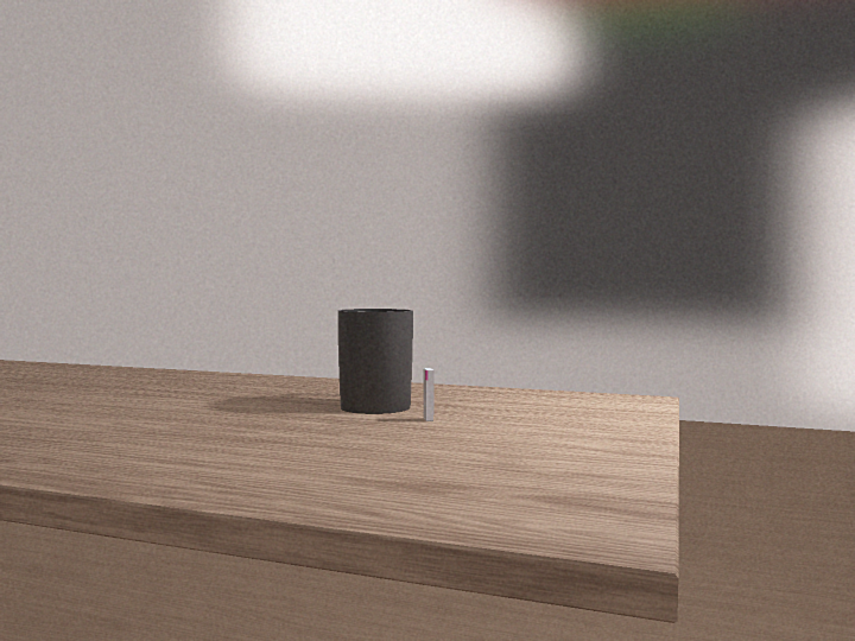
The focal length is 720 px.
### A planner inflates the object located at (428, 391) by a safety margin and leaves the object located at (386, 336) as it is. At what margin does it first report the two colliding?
50 millimeters

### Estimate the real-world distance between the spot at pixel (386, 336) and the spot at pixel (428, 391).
93 millimeters

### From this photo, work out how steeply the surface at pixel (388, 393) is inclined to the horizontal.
88 deg

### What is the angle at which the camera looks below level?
3 deg

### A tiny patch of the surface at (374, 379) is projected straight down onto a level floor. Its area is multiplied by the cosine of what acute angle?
88 deg

